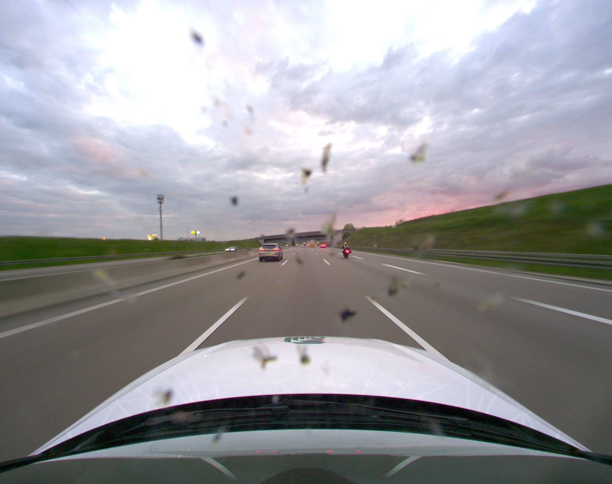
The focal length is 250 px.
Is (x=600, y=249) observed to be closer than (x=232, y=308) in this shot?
No

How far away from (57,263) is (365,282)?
3029 centimetres

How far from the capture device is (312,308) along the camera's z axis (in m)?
6.14

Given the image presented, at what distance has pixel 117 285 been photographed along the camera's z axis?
28.2 feet

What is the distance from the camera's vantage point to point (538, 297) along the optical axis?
701 centimetres

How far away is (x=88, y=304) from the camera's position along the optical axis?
268 inches

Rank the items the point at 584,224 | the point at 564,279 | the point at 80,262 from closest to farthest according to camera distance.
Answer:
the point at 564,279
the point at 584,224
the point at 80,262

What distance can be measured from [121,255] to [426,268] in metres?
43.8

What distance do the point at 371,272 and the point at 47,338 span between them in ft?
40.4

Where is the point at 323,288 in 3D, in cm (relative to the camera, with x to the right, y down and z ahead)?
(62, 163, 896)

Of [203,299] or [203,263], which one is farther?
[203,263]

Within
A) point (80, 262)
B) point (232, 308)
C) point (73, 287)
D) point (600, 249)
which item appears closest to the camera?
point (232, 308)

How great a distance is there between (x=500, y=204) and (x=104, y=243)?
65023mm

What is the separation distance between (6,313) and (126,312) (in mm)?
2309

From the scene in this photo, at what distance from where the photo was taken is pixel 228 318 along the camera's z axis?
17.7ft

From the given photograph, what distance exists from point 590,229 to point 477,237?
8.40 m

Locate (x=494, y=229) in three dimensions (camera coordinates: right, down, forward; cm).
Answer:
(1663, -111, 2241)

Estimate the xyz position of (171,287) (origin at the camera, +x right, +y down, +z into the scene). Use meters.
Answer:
(-5.18, 1.73, 9.45)

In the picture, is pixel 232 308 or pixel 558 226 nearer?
pixel 232 308

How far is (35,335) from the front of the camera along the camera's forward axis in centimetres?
446

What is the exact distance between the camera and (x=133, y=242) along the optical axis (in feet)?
154

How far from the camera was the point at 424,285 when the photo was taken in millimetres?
9160

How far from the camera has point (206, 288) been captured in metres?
9.33
